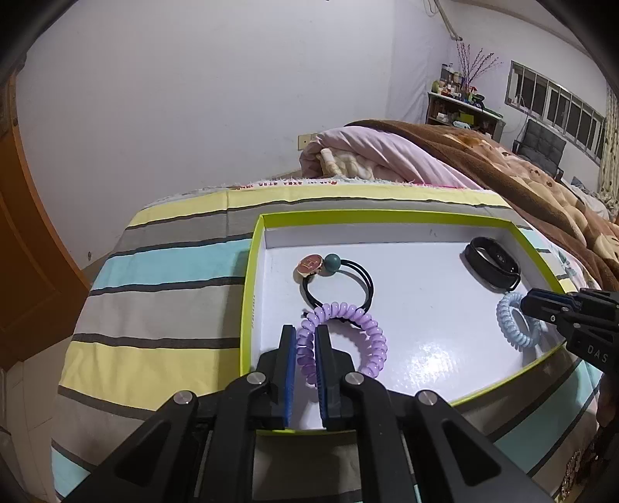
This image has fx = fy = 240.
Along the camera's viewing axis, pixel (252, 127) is 988 millimetres out.
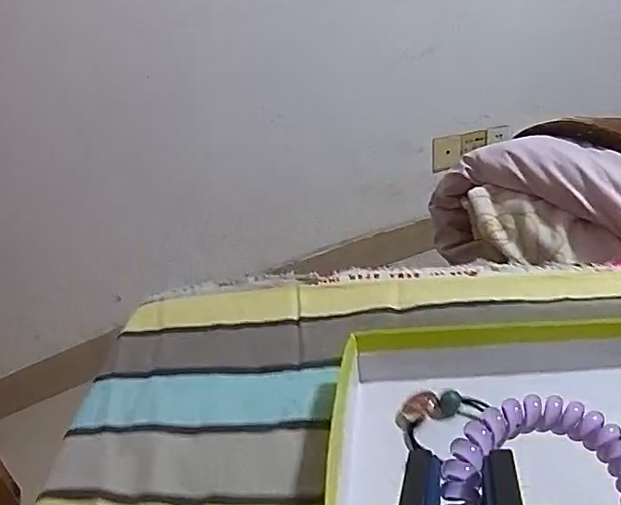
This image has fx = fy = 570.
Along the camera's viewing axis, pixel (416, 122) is 1417 millimetres out.
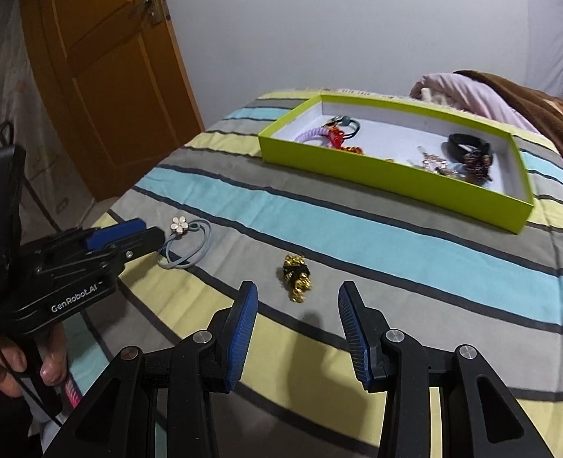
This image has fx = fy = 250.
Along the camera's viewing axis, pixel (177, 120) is 968 millimetres out.
